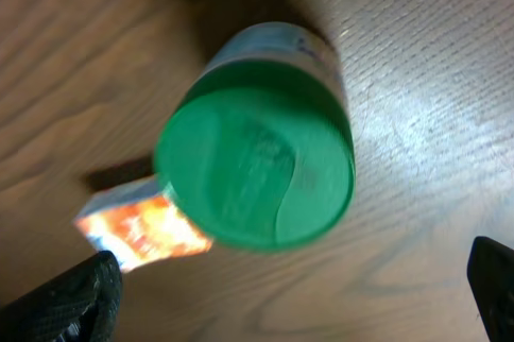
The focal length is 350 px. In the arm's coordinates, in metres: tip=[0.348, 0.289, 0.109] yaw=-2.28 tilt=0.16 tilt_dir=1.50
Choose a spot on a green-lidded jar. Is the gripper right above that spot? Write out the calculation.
Green-lidded jar: at (255, 168)
Where the gripper would land: (296, 212)
Error right in the picture ~ -0.014 m
Error up in the picture ~ 0.017 m
Picture right, in the arm's axes = (cos(yaw), sin(yaw)) = (cos(-2.28), sin(-2.28)) = (-0.651, -0.759)
Picture up, in the arm's axes = (-sin(yaw), cos(yaw)) = (0.759, -0.651)
Move = error right * picture right + error up * picture up = -0.014 * (-0.651, -0.759) + 0.017 * (0.759, -0.651) = (0.022, 0.000) m
Goal = tip + move = (0.348, 0.289) + (0.022, 0.000) = (0.370, 0.289) m
Distance to move = sqrt(0.022**2 + 0.000**2) = 0.022 m
Lined up (within 0.02 m)? 0.022 >= 0.02, so no
